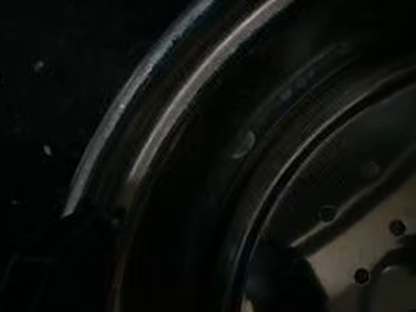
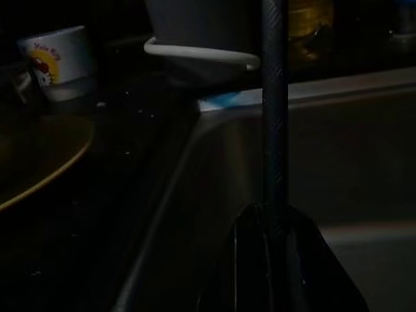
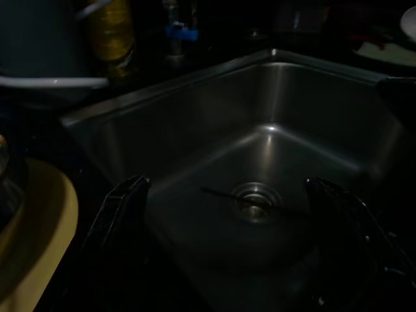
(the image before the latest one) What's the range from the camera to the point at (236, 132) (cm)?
42.8
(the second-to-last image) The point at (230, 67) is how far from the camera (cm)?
43.1
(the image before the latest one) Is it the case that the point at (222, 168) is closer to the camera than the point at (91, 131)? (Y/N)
N.
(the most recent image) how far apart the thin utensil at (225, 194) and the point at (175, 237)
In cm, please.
14.2
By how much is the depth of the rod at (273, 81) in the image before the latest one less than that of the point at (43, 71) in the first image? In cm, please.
12.5
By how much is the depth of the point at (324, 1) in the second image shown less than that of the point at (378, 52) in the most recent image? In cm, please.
11.5
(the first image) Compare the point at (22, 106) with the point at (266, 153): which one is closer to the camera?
point at (266, 153)
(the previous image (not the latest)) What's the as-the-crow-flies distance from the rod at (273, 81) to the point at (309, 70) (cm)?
38.6
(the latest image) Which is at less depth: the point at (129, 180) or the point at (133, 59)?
point at (129, 180)
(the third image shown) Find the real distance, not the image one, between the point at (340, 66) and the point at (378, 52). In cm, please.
8.5
